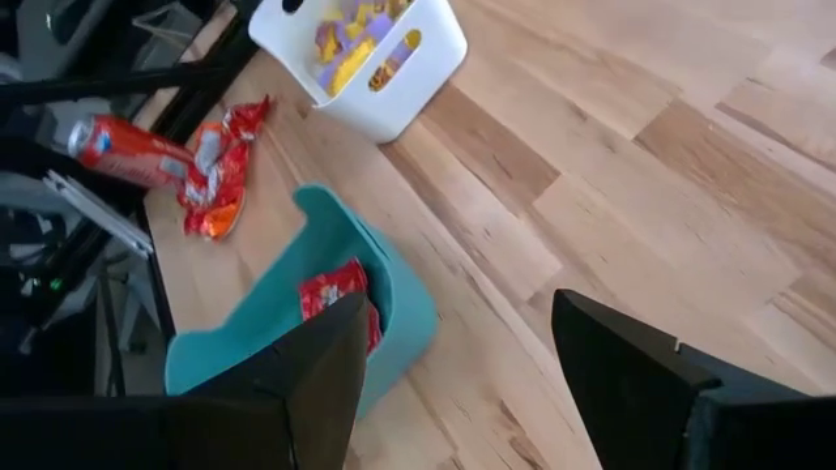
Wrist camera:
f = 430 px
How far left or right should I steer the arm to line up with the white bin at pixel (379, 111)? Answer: 2.0 in to the left
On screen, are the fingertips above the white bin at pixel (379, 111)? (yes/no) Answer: no
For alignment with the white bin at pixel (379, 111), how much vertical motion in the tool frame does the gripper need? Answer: 1.1 in up
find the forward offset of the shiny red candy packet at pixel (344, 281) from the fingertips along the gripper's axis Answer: 8.6 in
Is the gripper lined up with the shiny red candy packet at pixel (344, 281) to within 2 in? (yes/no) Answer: no
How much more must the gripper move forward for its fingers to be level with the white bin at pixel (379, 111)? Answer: 10.6 in
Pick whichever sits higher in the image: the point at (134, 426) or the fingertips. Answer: the fingertips
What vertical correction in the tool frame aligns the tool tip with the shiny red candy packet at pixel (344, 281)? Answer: 4.1 in down
